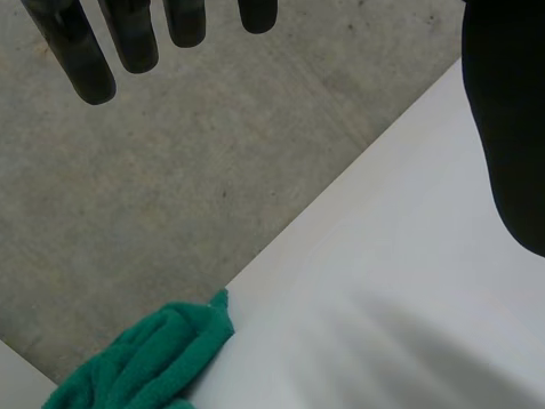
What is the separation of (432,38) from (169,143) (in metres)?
0.436

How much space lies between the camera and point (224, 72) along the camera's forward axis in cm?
63.7

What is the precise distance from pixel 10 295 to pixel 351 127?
545mm

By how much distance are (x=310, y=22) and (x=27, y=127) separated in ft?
1.376

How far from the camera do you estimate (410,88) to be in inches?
27.55

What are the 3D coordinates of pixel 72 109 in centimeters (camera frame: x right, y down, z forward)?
(-27.0, -12.9, 60.2)

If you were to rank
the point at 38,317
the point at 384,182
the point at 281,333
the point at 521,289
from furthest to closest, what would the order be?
the point at 38,317, the point at 384,182, the point at 281,333, the point at 521,289

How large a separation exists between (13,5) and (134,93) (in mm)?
184

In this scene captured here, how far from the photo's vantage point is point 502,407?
20.7 centimetres

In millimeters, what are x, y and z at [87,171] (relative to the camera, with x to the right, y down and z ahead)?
(-255, -45, 615)

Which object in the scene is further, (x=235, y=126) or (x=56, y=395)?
(x=235, y=126)

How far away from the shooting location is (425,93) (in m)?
0.696

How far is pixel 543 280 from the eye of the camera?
24.6cm

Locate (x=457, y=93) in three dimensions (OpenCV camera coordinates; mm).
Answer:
(241, -145, 583)

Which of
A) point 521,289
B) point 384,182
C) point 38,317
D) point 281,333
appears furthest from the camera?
point 38,317

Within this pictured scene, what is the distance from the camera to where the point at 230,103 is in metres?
0.644

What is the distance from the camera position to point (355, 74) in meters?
0.679

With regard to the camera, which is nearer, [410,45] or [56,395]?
[56,395]

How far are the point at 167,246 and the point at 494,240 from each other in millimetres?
462

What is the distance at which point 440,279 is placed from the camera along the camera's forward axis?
0.312m

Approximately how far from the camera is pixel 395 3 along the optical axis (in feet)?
2.224

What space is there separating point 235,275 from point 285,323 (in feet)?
0.839

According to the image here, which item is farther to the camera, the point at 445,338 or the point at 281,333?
the point at 281,333
